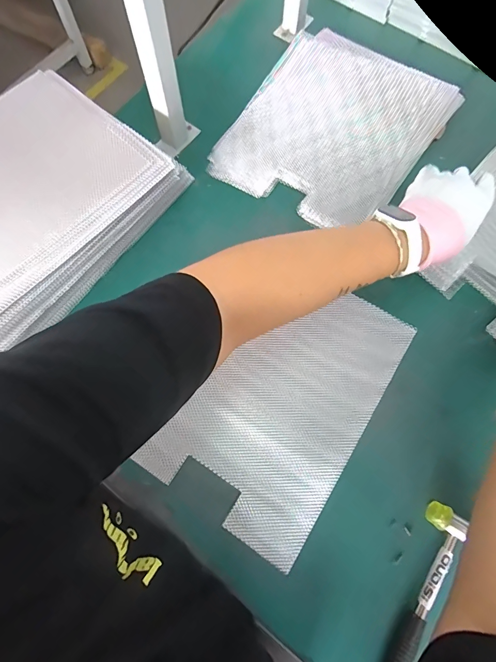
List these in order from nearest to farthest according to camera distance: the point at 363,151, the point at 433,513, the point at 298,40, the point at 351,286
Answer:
1. the point at 351,286
2. the point at 433,513
3. the point at 363,151
4. the point at 298,40

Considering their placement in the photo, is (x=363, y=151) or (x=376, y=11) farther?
(x=376, y=11)

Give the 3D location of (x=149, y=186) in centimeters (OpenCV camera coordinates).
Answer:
(-12.3, -18.0, 45.1)

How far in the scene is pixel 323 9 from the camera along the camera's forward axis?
66.0cm

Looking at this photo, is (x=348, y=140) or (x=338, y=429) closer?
(x=338, y=429)

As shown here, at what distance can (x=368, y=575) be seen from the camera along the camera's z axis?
1.325 feet

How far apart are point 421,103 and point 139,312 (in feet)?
1.936

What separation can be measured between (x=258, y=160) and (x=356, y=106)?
190 mm

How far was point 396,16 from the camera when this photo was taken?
2.081ft

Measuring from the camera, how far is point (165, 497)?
1.362 feet

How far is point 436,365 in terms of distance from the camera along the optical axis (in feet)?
1.599

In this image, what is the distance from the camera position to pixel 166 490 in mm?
418

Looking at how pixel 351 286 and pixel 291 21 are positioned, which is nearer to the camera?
pixel 351 286

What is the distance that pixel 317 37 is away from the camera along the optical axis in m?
0.605

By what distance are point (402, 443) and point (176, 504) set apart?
28.8 cm

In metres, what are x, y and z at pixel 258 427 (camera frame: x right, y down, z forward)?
(0.013, 0.121, 0.451)

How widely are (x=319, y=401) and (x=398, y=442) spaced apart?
115 mm

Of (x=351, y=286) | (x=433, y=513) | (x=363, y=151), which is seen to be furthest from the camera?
(x=363, y=151)

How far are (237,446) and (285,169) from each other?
39.9cm

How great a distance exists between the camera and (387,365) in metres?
0.465

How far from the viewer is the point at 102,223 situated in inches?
17.11

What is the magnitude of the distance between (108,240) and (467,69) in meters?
0.681

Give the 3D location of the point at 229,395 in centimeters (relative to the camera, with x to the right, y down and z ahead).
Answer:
(-2.4, 8.1, 45.2)
